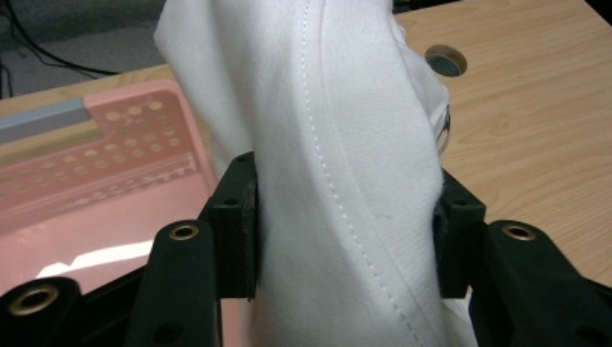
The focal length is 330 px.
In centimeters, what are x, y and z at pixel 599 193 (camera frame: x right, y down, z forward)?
(28.5, 1.9, 32.1)

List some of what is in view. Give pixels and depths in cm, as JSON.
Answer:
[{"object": "white cloth", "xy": [347, 182], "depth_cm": 7.3}]

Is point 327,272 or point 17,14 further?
point 17,14

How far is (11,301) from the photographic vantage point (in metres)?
0.055

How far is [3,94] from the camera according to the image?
1.036 meters

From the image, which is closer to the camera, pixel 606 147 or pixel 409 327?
pixel 409 327

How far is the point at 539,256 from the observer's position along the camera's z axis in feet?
0.208

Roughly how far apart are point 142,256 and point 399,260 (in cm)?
24.5

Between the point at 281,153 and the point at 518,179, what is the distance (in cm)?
31.9

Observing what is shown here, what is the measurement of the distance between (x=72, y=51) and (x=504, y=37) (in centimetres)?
130.9

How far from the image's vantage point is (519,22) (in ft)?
1.386

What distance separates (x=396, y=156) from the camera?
7.7 cm

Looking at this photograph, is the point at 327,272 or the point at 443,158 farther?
the point at 443,158

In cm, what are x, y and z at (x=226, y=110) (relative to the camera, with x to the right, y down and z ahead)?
(-2.5, -2.0, 10.4)

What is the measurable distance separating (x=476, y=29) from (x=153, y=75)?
0.382 metres

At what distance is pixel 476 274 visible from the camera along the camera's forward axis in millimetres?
74

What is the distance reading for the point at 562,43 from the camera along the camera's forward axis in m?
0.412

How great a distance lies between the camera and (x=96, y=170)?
271mm
